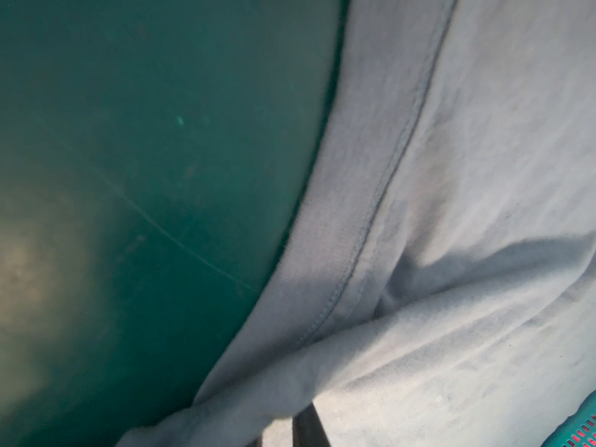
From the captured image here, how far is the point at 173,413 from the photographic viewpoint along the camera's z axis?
77mm

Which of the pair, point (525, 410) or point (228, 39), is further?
point (525, 410)

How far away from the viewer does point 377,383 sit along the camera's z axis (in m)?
0.115

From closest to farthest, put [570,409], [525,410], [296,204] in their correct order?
[296,204] < [525,410] < [570,409]

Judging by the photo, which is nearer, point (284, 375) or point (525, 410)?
point (284, 375)

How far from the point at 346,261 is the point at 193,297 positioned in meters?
0.048

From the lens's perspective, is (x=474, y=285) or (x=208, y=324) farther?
(x=474, y=285)

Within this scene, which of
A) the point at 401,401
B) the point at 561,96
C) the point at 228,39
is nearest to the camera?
the point at 228,39

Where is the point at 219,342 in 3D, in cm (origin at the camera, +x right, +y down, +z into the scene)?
(-2.4, 3.5, 7.7)

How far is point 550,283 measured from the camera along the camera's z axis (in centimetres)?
14.0

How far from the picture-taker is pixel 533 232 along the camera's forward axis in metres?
0.126

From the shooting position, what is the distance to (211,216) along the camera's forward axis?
0.063 metres

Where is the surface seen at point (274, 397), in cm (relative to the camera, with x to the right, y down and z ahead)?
(-0.8, 5.2, 7.8)

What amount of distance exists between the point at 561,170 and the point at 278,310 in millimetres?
127

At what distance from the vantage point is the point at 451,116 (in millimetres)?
80

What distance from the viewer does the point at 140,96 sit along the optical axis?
0.162 feet

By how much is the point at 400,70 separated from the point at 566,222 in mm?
127

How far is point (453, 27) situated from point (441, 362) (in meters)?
0.126

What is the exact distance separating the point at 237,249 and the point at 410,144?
0.056 meters

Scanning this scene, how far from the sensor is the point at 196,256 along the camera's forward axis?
0.065m

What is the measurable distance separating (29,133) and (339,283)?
0.083 meters

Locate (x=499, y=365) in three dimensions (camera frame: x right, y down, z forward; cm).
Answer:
(13.9, 9.2, 18.4)

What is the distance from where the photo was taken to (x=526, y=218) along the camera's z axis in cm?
11.8
